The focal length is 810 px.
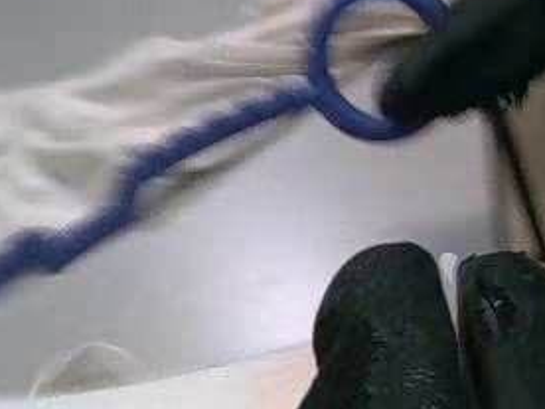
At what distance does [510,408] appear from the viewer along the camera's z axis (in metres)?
0.062

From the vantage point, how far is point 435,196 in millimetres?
360

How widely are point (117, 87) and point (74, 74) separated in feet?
0.497

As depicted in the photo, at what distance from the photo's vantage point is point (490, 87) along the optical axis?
0.666 ft

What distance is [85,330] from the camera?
399 millimetres

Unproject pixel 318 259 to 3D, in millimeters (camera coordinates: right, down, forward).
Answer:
(22, 26, 363)

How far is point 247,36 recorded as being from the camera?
0.486 metres

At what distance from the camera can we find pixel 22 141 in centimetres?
51.5

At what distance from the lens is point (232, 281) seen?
379 mm

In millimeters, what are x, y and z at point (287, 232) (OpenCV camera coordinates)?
(8, 14, 388)

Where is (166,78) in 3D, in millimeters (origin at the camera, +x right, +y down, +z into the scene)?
(-61, -74, 483)

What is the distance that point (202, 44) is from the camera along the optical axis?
482 mm

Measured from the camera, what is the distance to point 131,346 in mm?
375
